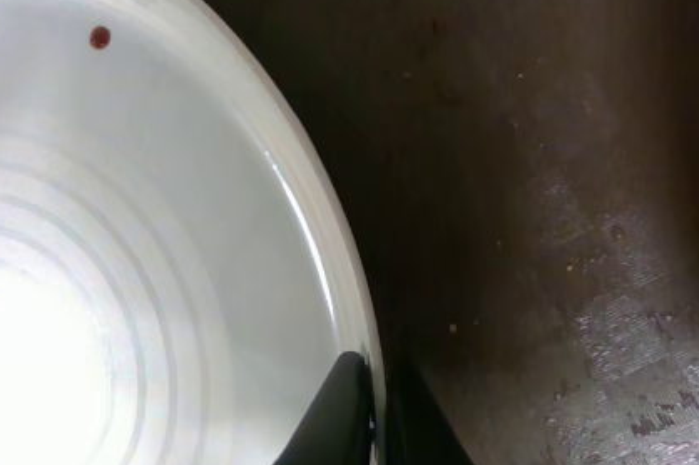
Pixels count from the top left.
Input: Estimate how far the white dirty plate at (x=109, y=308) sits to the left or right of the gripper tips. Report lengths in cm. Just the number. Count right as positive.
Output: -5.8
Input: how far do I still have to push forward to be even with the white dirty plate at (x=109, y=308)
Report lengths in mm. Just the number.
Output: 23
